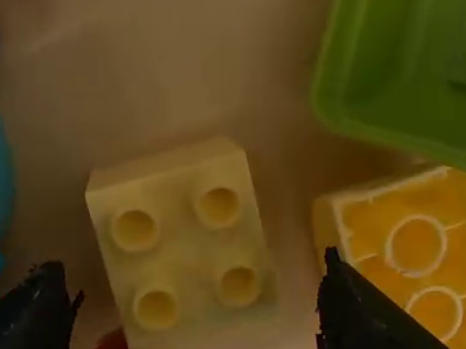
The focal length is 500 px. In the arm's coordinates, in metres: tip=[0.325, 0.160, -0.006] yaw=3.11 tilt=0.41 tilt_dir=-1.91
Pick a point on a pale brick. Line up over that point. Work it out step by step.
Pale brick: pixel (188, 259)
Where the gripper would land: (188, 280)
Gap right in the image: about 0.000 m
Gap up in the image: about 0.004 m
Image right, in the arm's axes = (cos(yaw), sin(yaw)) = (cos(3.11), sin(3.11)) = (-1.000, 0.032)
Image up, in the arm's axes = (-sin(yaw), cos(yaw)) = (-0.032, -1.000)
Move = gap right * image right + gap up * image up = 0.000 * (-1.000, 0.032) + 0.004 * (-0.032, -1.000) = (0.000, -0.004) m
Target = tip + move = (0.325, 0.160) + (0.000, -0.004) = (0.325, 0.156) m
Distance to move = sqrt(0.000^2 + (-0.004)^2) = 0.004 m
Already lined up (within 0.02 m)? 0.004 < 0.02, so yes
